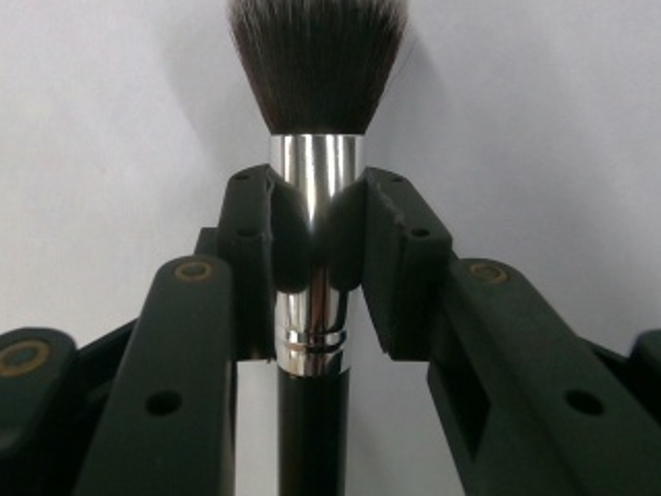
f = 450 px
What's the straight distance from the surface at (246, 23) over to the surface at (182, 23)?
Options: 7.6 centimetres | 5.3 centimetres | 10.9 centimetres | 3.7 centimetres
3.7 centimetres
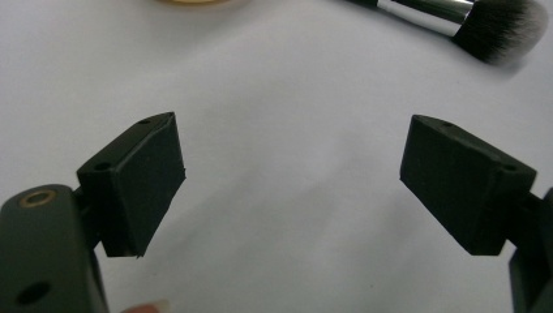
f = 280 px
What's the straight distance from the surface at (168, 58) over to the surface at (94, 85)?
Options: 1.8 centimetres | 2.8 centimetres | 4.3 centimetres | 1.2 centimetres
4.3 centimetres
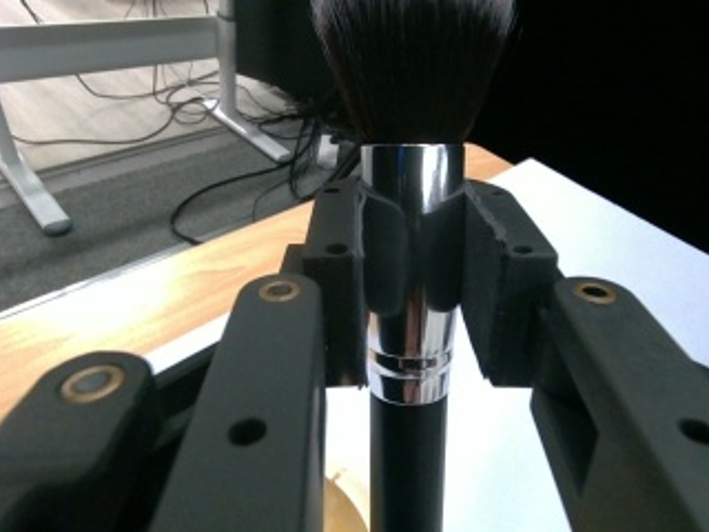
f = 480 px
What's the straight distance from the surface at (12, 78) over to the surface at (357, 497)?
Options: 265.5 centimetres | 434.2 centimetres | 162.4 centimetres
162.4 centimetres
